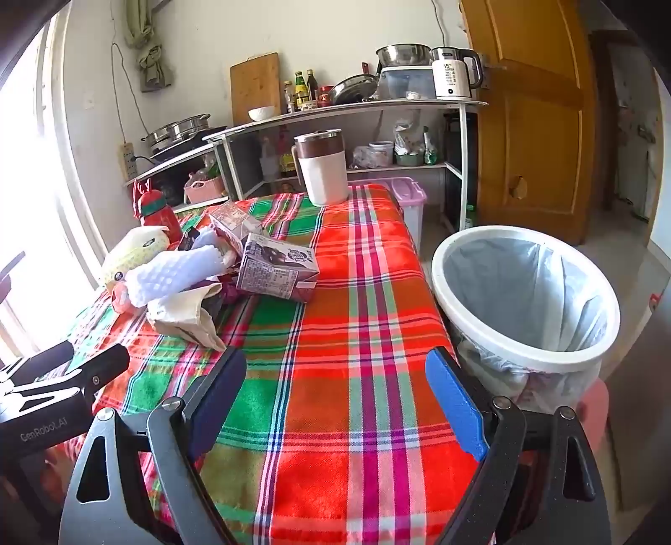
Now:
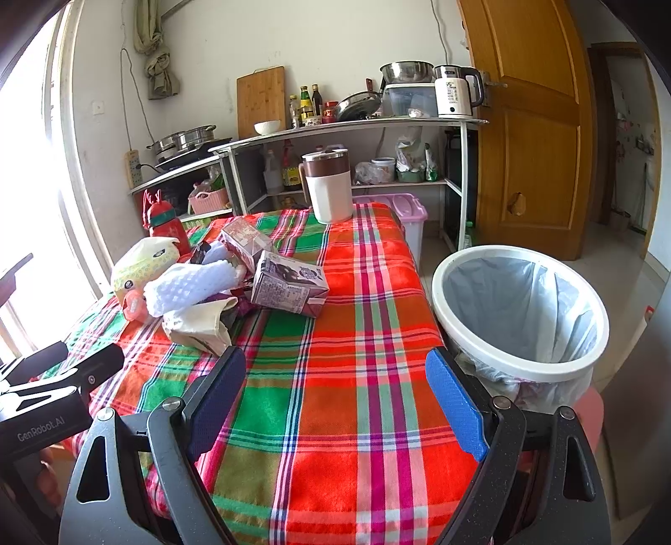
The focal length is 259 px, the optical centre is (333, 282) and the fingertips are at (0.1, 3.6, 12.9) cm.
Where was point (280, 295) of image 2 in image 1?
[266, 279]
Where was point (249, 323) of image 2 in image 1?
[237, 310]
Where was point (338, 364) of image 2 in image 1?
[329, 353]
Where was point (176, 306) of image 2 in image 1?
[159, 294]
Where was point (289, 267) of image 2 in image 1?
[277, 249]
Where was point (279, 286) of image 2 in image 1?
[265, 269]
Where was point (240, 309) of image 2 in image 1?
[226, 296]
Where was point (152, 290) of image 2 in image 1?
[132, 279]
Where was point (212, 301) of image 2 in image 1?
[196, 288]
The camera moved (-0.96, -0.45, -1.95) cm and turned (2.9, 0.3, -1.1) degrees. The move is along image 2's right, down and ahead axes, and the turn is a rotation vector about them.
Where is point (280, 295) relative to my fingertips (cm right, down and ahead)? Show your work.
Same point in image 1: (266, 279)
Lens distortion: small
With the camera's turn undone = (266, 279) rotated by (-2.9, -0.3, 1.1) degrees = (264, 291)
Parallax in x = 264 - 280 = -16 px
Pixels from centre = 264 - 333 = -69 px
Depth = (focal length * move right - pixels from centre * move ahead) / parallax = (259 * (-0.96) - (-69) * (-1.95)) / (-16) = (-248.64 - 134.55) / (-16) = -383.19 / (-16) = 23.9 cm
Right of the camera = (x - centre x) * depth / focal length = (280 - 333) * 23.9 / 259 = -4.9 cm
Down from the camera = (y - centre y) * depth / focal length = (295 - 282) * 23.9 / 259 = 1.2 cm
From the fingertips = (right, down, depth) - fingertips = (-4.9, 1.2, 23.9) - (0.1, 3.6, 12.9) = (-5.0, -2.4, 11.0) cm
If I closed now, would that point be between the fingertips? no
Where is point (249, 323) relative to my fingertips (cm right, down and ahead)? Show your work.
Same point in image 1: (237, 310)
Lens distortion: too large to triangulate
Depth by eye: about 27.3 cm
Right of the camera: about -9.3 cm
Down from the camera: about 4.5 cm
From the fingertips = (right, down, depth) - fingertips = (-9.3, 4.5, 27.3) - (0.1, 3.6, 12.9) = (-9.4, 0.9, 14.4) cm
If I closed now, would that point be between the fingertips? no
